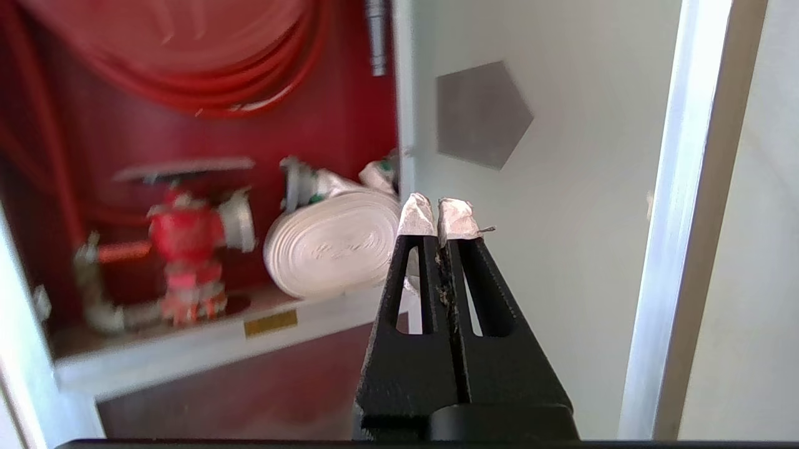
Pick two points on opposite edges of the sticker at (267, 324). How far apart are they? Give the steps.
True span ≈ 9.0 cm
Edges: (244, 330), (297, 317)
Span in pixels = sqrt((297 - 244)^2 + (330 - 317)^2) = 55 px
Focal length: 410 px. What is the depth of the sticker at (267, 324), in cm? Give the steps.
Distance from the camera = focal length * true span / span in pixels = 410 * 9.0 / 55 = 67.1 cm
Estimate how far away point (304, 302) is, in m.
0.730
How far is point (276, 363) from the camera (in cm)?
73.5
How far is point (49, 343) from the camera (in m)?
0.584
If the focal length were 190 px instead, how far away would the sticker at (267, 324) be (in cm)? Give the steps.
Distance from the camera = focal length * true span / span in pixels = 190 * 9.0 / 55 = 31.1 cm
